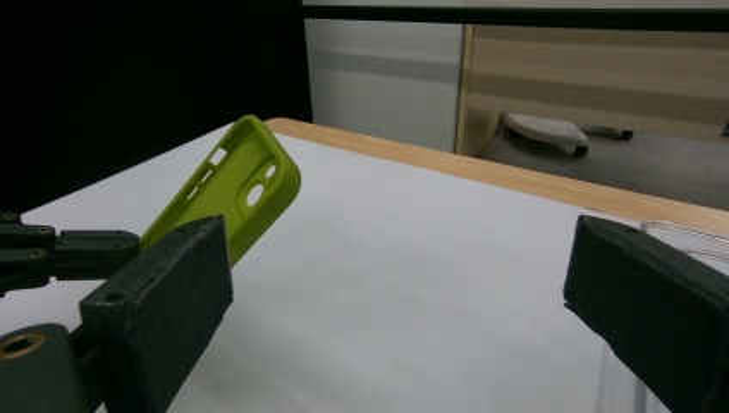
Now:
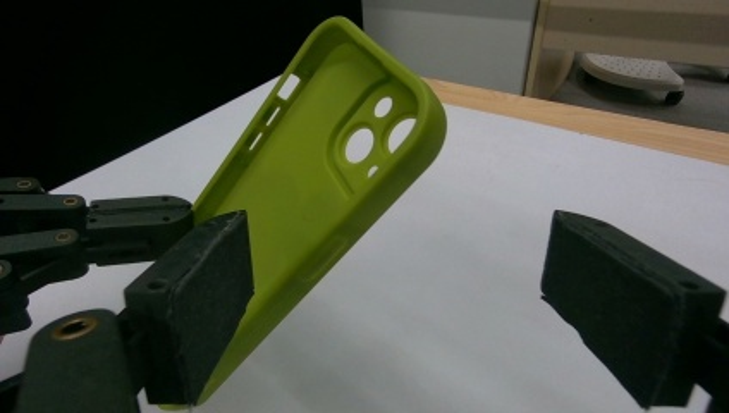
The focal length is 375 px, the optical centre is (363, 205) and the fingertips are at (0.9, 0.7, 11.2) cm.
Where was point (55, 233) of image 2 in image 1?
[30, 250]
